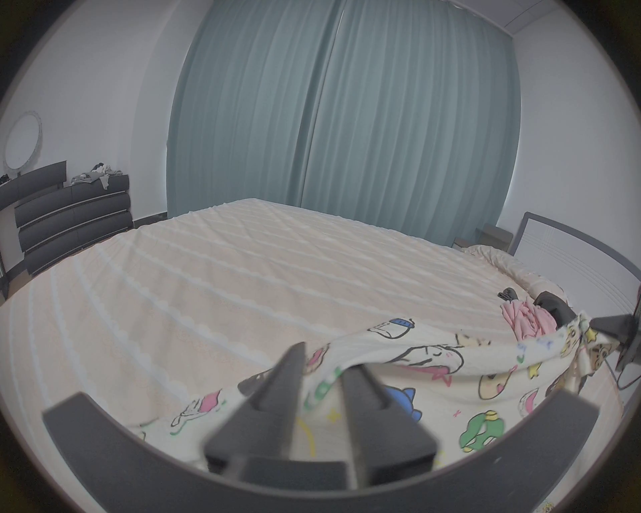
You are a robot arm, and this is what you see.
1. Pixel (260,278) or pixel (363,137), farther from camera? Return JSON.
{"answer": "pixel (363,137)"}
2. Guess how far pixel (286,257) is from the lens. Give it in centimetres. Return JSON.
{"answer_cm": 41.6}
3. distance camera pixel (280,127)
Give it in centimetres. Return JSON.
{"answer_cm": 109.6}
4. Determine whether pixel (312,289) or pixel (325,158) is closer to the camera. Return JSON.
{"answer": "pixel (312,289)"}
5. I'd like the distance from the camera to pixel (309,136). Give it in centimetres. Return JSON.
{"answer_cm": 110.0}
6. Roughly how far is pixel (363,137) from pixel (325,158) in the actual scene in centimetres? Return JSON.
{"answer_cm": 31.2}
